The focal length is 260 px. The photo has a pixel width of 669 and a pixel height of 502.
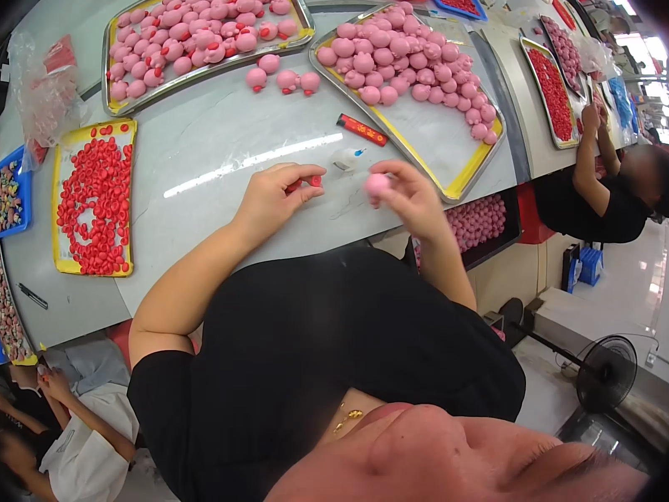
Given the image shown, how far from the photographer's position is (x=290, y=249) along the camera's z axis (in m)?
0.365

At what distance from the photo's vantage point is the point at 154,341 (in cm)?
25.3

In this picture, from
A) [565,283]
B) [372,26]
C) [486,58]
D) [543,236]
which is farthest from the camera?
[565,283]

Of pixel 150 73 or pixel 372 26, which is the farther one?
pixel 372 26

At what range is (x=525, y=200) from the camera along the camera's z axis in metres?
0.948

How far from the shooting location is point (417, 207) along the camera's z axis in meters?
0.295

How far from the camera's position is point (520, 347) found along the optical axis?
1685 millimetres

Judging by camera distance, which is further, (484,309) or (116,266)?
(484,309)

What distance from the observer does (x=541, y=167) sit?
0.480 m

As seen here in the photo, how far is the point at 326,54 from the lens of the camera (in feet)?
0.965

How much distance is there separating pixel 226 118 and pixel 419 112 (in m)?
0.304

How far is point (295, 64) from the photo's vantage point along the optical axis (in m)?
0.307

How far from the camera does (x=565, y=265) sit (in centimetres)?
188.5

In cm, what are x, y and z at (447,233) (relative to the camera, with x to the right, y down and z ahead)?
(15.3, -2.4, 32.4)

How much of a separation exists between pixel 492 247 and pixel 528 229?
0.884 ft

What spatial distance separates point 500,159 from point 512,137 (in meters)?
0.086

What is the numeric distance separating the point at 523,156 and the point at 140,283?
81.4 cm

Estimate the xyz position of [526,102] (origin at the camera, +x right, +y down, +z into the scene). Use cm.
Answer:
(49.7, -38.0, 43.5)

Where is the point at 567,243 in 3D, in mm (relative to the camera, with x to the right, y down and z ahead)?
(2329, -76, 1758)

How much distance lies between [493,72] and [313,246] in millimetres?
568

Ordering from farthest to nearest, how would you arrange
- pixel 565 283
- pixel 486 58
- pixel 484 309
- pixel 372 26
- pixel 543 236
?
1. pixel 565 283
2. pixel 484 309
3. pixel 543 236
4. pixel 486 58
5. pixel 372 26

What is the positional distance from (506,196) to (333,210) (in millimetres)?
949

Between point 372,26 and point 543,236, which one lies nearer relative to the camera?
point 372,26
